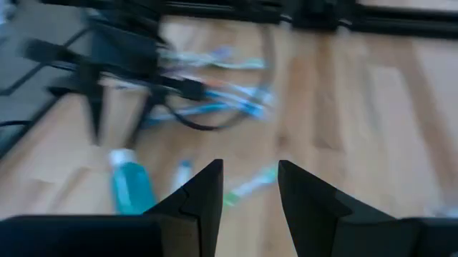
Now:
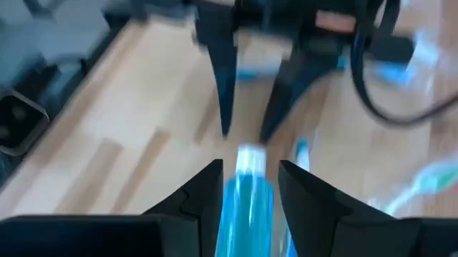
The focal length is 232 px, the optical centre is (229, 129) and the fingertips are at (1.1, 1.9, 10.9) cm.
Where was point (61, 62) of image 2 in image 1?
[4, 125]
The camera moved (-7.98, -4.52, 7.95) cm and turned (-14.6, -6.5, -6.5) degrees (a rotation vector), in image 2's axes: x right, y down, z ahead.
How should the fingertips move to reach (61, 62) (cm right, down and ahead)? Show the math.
Match in image 1: (4, 125)
Lens distortion: small, but the parallax is too slight for a reliable depth
Estimated depth ~ 22.7 cm
Right of the camera ~ -16.6 cm
Down from the camera ~ -6.6 cm
Offset = (right, down, depth) - fingertips = (-16.6, -6.6, 22.7) - (1.1, 1.9, 10.9) = (-17.7, -8.5, 11.8) cm
Would the fingertips close on that exact spot? no
